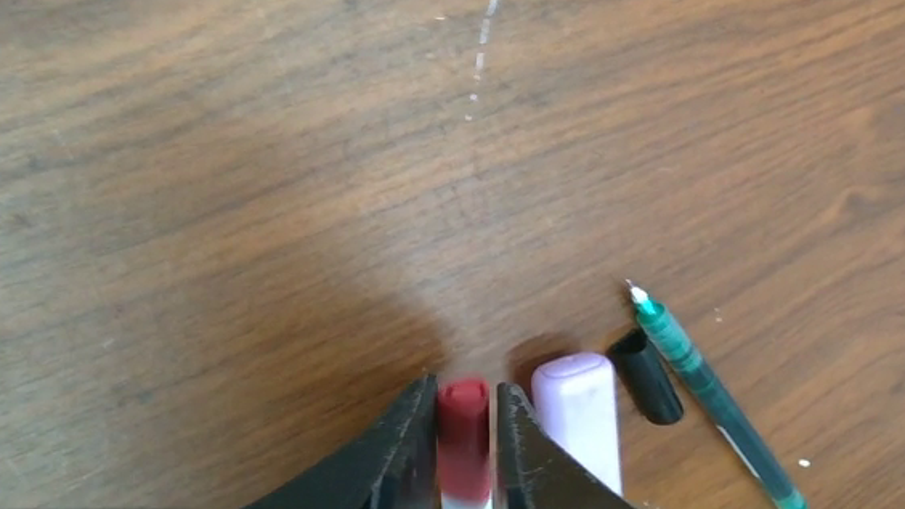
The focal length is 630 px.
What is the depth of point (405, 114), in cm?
15.4
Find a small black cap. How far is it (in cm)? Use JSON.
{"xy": [634, 355], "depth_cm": 18.5}
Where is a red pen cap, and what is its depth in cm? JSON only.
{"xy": [462, 400], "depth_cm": 14.0}
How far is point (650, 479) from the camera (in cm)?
20.8
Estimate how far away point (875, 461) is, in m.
0.254
